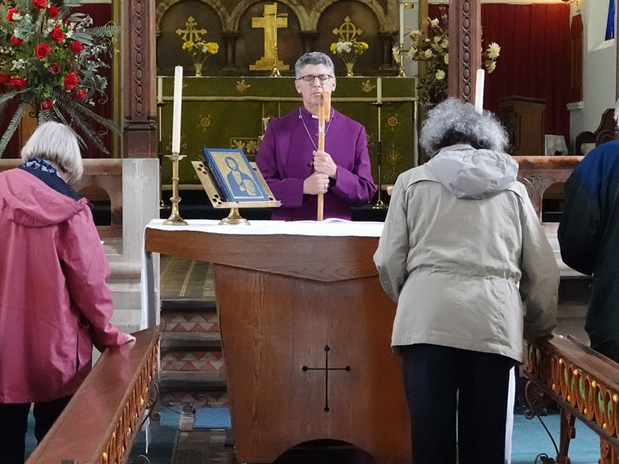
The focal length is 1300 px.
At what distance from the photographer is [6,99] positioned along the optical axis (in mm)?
7676

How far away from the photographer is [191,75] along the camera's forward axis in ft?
39.0

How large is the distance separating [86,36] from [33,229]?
4307 mm

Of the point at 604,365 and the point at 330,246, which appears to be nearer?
the point at 604,365

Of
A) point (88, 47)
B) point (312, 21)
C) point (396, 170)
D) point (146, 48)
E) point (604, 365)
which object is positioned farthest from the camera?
point (312, 21)

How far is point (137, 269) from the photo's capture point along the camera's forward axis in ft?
20.4

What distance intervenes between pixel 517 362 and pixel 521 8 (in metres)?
11.3

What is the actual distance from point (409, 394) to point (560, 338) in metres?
0.49

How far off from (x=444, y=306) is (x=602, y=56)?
405 inches

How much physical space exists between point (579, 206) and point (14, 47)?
4.82 metres

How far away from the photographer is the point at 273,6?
41.4 feet

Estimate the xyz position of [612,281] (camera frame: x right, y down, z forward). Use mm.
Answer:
(881, 145, 3818)

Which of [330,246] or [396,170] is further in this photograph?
[396,170]

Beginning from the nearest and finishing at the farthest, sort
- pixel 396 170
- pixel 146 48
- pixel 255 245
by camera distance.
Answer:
pixel 255 245 < pixel 146 48 < pixel 396 170

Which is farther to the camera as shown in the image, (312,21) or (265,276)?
(312,21)

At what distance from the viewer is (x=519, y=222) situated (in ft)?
12.4

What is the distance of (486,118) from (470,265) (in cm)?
48

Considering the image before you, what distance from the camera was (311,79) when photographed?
4887 millimetres

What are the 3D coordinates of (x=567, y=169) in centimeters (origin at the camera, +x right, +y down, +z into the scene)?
(125, -31, 636)

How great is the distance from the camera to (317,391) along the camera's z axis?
4.80 m

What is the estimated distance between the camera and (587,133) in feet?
41.1

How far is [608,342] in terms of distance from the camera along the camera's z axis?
3810 mm

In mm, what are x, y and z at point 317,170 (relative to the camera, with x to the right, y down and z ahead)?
(29, -229, 4848)
